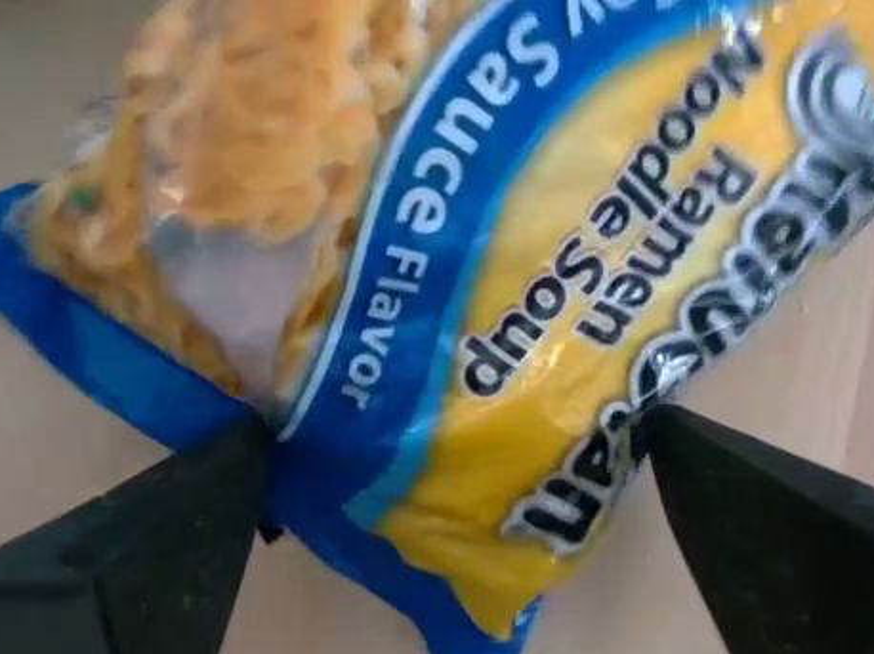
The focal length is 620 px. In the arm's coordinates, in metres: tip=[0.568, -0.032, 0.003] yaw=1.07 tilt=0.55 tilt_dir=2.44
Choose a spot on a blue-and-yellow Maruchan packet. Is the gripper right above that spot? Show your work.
Blue-and-yellow Maruchan packet: at (550, 325)
Going straight down, the gripper lands at: (455, 449)
Gap right in the picture ≈ 0.008 m
Gap up in the picture ≈ 0.018 m
Picture right, in the arm's axes = (cos(yaw), sin(yaw)) = (cos(1.07), sin(1.07)) = (0.480, 0.877)
Picture up, in the arm's axes = (-sin(yaw), cos(yaw)) = (-0.877, 0.480)
Move = gap right × picture right + gap up × picture up = 0.008 × (0.480, 0.877) + 0.018 × (-0.877, 0.480) = (-0.012, 0.016) m
New position = tip + move = (0.568, -0.032) + (-0.012, 0.016) = (0.556, -0.016) m
Distance to move = √((-0.012)² + 0.016²) = 0.02000 m
Lined up (within 0.02 m)? 0.02000 ≥ 0.02, so no
